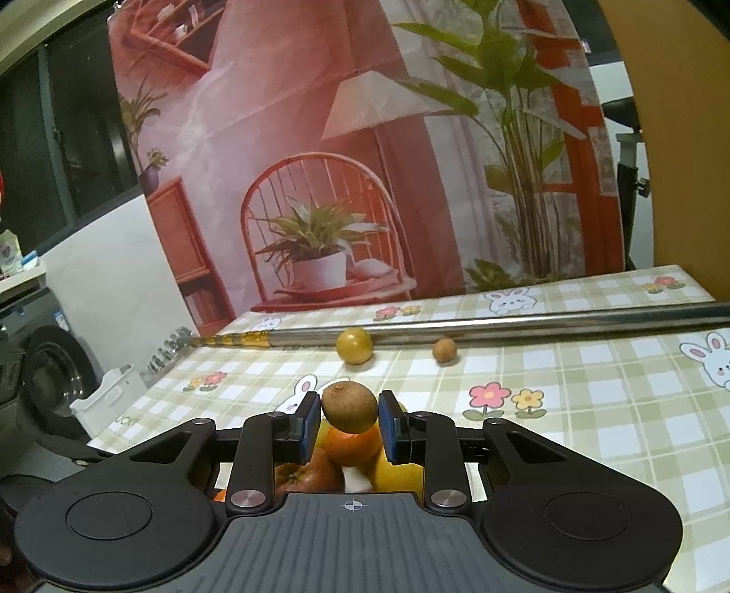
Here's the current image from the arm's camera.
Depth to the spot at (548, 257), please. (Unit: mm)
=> Approx. 670 millimeters
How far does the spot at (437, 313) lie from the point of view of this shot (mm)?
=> Approx. 524 millimeters
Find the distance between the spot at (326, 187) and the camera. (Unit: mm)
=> Approx. 760 millimeters
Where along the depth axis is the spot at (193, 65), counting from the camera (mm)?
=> Approx. 690 millimeters
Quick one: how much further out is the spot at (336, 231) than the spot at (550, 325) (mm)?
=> Approx. 453 millimeters
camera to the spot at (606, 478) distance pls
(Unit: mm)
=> Approx. 52 millimeters
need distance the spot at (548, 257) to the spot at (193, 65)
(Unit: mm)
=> Approx. 1064 millimeters
